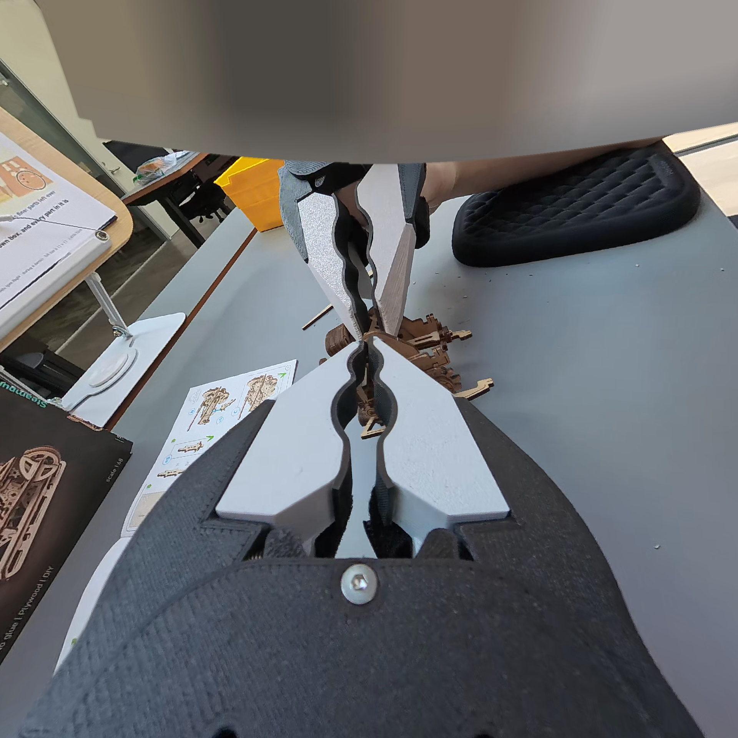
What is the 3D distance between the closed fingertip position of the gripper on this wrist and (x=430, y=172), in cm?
13.7

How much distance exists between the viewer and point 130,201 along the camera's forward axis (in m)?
2.063

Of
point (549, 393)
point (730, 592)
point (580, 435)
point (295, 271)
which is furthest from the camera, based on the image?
point (295, 271)

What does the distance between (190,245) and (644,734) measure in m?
4.525

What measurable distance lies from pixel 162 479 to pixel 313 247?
24.8 centimetres

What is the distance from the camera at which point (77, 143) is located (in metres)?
3.525

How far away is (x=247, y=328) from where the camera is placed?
0.389 metres

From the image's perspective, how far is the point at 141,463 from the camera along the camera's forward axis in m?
0.306

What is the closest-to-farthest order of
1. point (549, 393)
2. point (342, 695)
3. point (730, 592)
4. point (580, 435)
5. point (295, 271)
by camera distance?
point (342, 695) < point (730, 592) < point (580, 435) < point (549, 393) < point (295, 271)

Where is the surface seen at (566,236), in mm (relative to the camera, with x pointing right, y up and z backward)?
(158, 107, -248)

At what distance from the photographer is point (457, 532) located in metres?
0.062

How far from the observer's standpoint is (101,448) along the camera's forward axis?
0.296 m

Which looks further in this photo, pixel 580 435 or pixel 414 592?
pixel 580 435

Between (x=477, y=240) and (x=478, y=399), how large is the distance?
160 millimetres

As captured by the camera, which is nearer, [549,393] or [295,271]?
[549,393]

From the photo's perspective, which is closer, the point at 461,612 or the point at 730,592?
the point at 461,612

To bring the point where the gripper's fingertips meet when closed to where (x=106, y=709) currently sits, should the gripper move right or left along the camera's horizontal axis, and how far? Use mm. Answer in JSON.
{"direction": "left", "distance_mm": 32}

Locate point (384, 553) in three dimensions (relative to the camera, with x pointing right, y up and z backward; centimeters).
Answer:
(0.9, -10.4, -17.4)

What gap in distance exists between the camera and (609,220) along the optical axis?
0.236 metres

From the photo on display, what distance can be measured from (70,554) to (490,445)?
1.220 feet

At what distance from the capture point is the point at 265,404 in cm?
9.5

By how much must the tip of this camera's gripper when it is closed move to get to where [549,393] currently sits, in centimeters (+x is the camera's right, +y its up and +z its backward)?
(11.4, -3.0, -4.1)

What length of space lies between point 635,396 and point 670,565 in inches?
3.28

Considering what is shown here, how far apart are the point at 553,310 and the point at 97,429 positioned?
416mm

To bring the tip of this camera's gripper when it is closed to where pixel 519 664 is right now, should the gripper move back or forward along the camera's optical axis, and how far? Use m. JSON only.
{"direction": "back", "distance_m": 0.111}

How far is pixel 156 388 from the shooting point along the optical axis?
382 millimetres

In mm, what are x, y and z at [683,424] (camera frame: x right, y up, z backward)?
(161, -28, -158)
